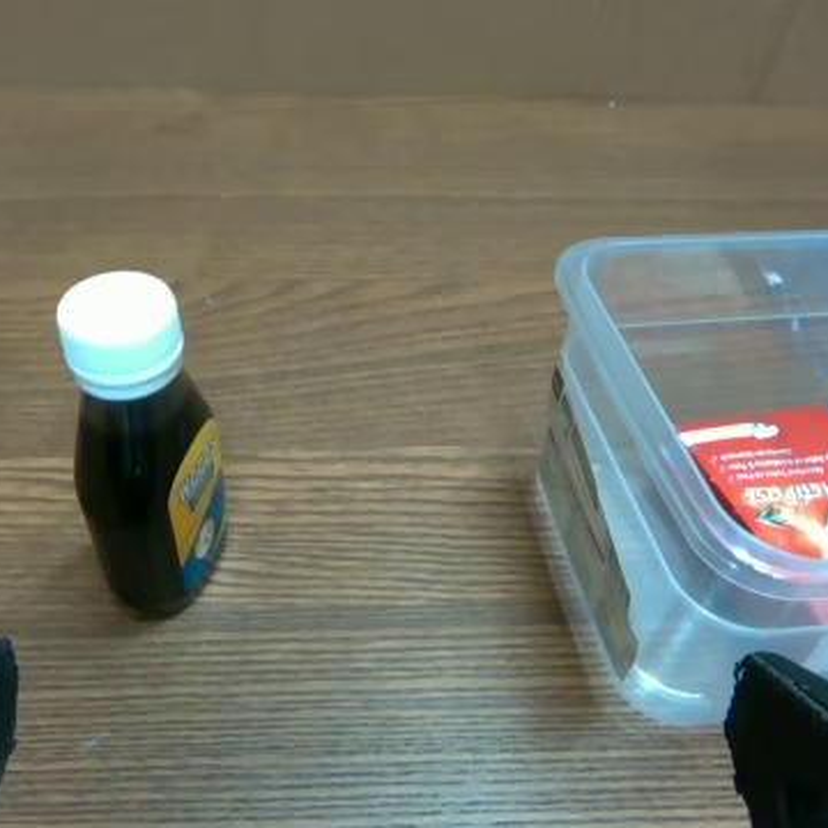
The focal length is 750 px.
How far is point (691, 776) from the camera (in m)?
0.220
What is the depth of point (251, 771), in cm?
21.6
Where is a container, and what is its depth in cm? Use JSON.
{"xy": [727, 325], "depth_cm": 27.7}
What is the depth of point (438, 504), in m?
0.289
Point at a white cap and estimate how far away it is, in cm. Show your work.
Position in the image: (116, 309)
Endpoints: (62, 347), (177, 324)
Span in the image = sqrt((177 - 62)**2 + (347 - 324)**2) = 117 px
Real span ~ 2.8 cm
Depth = focal length * real span / span in the image = 750 * 2.8 / 117 = 17.9 cm
